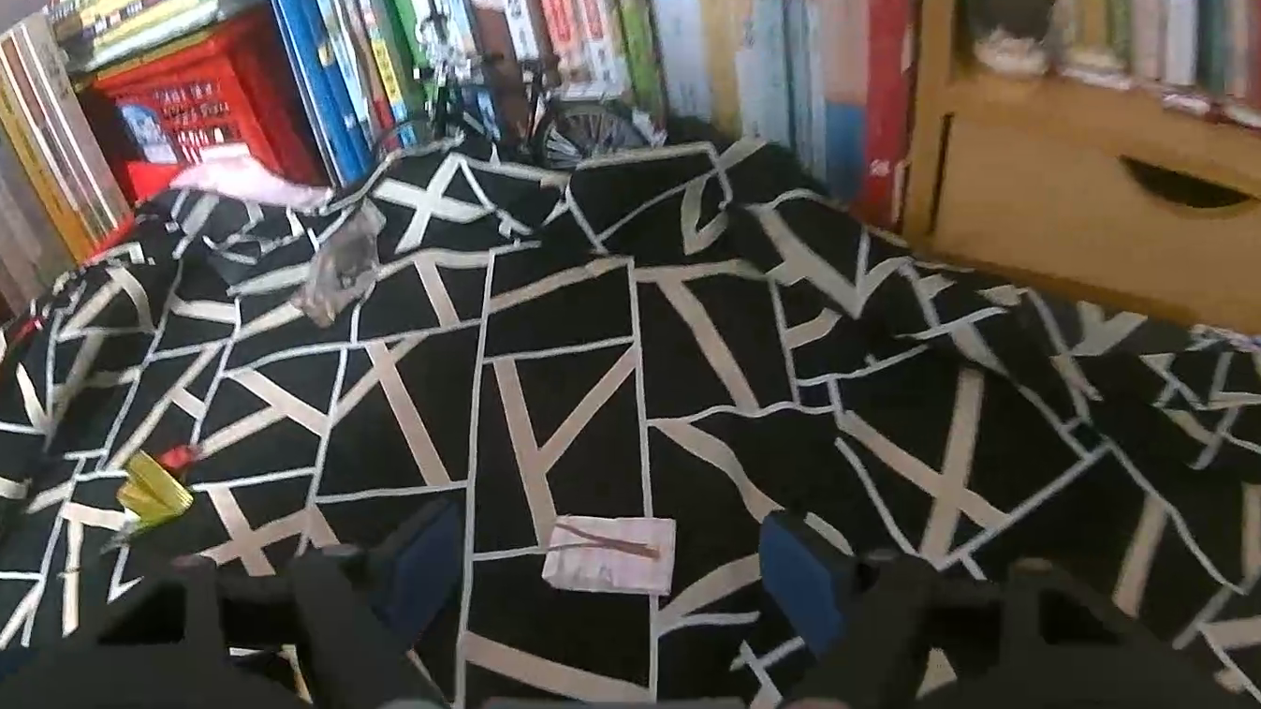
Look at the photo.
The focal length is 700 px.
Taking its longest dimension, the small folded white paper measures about 1.8 inches.
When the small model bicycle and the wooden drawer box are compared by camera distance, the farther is the small model bicycle.
